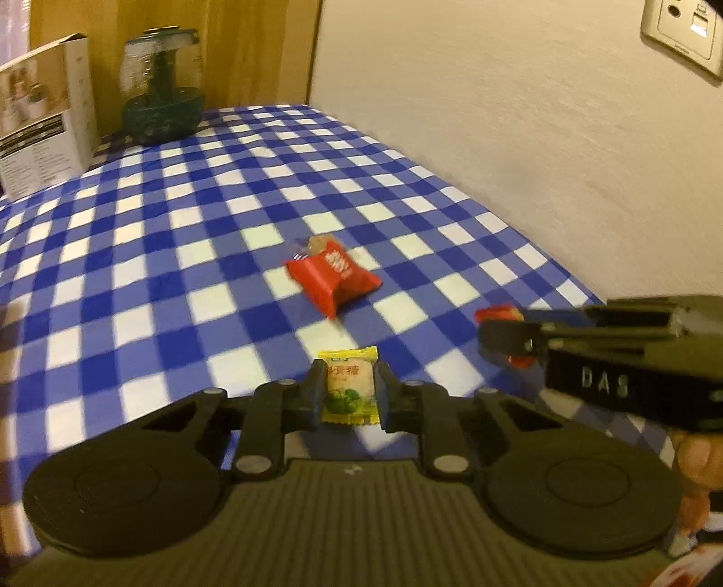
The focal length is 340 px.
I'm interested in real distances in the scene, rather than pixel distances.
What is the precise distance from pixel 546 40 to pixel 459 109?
14.1cm

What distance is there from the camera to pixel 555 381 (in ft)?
0.381

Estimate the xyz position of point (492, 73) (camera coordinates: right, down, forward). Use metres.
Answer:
(0.152, -0.229, 0.287)

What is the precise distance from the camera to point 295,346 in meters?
0.191

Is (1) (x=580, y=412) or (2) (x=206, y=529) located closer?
(2) (x=206, y=529)

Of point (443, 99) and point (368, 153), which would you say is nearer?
point (443, 99)

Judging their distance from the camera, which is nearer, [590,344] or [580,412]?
[590,344]

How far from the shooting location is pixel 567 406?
0.177m

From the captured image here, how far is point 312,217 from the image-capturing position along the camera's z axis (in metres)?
0.292

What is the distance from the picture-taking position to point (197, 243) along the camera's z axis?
0.247m

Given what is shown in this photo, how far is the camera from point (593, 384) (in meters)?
0.095

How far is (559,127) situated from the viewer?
251 mm

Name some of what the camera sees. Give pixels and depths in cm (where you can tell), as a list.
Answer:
- larger red snack packet (332, 278): 19.8 cm
- small clear-wrapped sweet (314, 244)
- red candy (499, 313): 17.9 cm

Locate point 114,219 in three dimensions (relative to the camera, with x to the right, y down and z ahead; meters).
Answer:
(-0.223, -0.063, 0.257)

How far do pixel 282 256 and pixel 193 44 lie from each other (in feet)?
1.137

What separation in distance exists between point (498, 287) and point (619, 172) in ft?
0.531

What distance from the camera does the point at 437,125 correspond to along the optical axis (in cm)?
37.8

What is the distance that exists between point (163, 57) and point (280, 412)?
0.458 meters
